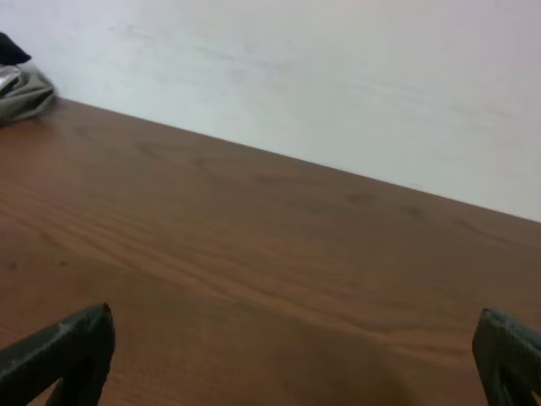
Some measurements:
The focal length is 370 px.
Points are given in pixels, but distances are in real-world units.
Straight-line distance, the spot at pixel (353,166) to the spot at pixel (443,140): 143 mm.
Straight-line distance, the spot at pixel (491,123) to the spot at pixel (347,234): 280 mm.
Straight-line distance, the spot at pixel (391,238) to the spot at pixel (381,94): 223 mm.
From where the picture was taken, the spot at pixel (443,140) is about 538 mm away.
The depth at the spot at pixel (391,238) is 453 mm.
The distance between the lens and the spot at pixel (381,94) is 535 mm.
